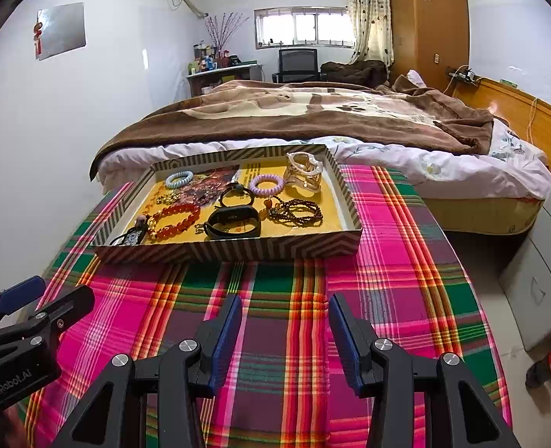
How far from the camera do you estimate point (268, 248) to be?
0.230 m

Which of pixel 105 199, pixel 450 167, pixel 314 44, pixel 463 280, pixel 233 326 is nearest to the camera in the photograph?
pixel 233 326

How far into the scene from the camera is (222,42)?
84.96 inches

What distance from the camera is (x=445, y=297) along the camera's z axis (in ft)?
0.600

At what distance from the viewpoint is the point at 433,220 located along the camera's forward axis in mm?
273

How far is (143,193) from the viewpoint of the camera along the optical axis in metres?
0.371

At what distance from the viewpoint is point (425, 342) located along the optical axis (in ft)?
0.502

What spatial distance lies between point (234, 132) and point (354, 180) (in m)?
0.474

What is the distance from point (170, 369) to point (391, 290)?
20.2cm

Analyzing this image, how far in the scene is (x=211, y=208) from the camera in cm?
31.7

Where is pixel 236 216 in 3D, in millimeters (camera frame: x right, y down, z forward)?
(-47, -9, 285)

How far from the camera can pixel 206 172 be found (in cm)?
41.2

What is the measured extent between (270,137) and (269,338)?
613mm

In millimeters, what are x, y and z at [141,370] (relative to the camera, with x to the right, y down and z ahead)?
(-49, 51, 62)

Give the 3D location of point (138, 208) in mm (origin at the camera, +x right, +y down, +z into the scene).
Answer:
(-230, -30, 349)

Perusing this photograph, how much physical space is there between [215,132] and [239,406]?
749 millimetres

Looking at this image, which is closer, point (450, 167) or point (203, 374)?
point (203, 374)

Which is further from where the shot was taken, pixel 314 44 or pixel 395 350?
pixel 314 44

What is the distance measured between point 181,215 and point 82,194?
138.1 centimetres

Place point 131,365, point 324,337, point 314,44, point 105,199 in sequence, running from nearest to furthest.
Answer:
point 131,365 < point 324,337 < point 105,199 < point 314,44

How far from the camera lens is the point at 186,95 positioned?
218.6cm

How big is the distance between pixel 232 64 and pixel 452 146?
8.225 feet

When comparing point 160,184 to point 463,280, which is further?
point 160,184
